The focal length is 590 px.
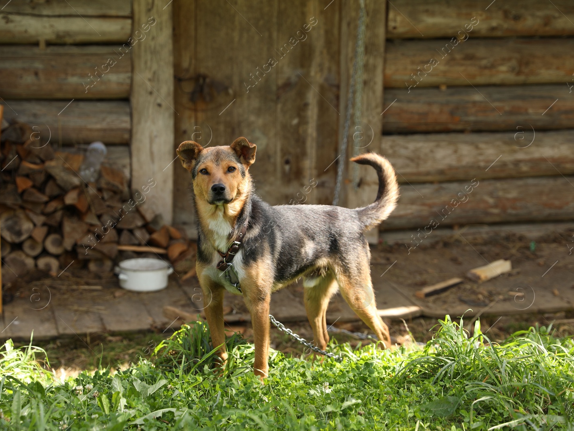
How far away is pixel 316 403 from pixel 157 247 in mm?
3485

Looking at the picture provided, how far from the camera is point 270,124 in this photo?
7.05m

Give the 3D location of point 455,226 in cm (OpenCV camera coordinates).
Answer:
(208, 13, 736)

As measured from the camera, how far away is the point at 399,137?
6975mm

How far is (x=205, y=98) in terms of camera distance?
6.67 metres

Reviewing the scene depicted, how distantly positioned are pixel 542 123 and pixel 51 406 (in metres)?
6.44

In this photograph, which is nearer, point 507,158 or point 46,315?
point 46,315

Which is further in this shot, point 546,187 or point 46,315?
point 546,187

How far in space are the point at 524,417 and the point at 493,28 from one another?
5093 millimetres

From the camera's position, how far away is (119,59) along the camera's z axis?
20.3 ft

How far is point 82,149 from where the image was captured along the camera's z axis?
20.5ft

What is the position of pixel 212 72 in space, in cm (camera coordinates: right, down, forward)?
(-85, -162, 672)

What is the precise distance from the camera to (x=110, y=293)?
5720 millimetres

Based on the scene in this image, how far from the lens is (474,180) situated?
24.0 ft

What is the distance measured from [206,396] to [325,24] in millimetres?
4794

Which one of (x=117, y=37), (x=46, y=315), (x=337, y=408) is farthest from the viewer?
(x=117, y=37)

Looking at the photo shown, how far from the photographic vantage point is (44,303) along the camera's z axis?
17.7 ft

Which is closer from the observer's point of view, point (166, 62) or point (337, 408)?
point (337, 408)

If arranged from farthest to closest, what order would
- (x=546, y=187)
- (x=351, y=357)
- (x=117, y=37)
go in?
1. (x=546, y=187)
2. (x=117, y=37)
3. (x=351, y=357)

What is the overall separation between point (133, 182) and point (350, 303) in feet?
11.0

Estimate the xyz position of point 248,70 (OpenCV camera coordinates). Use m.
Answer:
(-0.45, -1.66, 6.82)

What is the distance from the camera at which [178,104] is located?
6.71 meters

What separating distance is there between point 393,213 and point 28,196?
401cm
